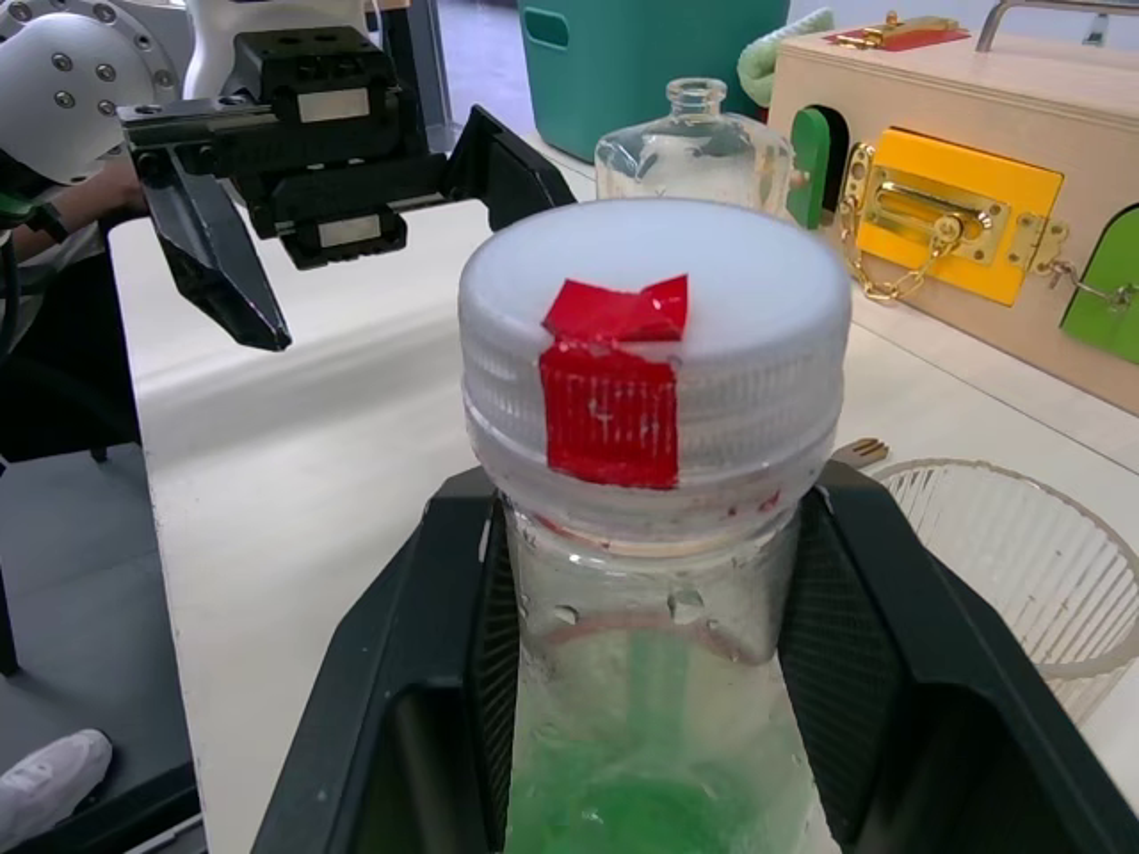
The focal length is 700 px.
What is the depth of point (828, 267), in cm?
6.5
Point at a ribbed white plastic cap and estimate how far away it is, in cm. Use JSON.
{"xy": [757, 354], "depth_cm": 5.7}
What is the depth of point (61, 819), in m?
0.909
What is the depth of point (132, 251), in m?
0.530
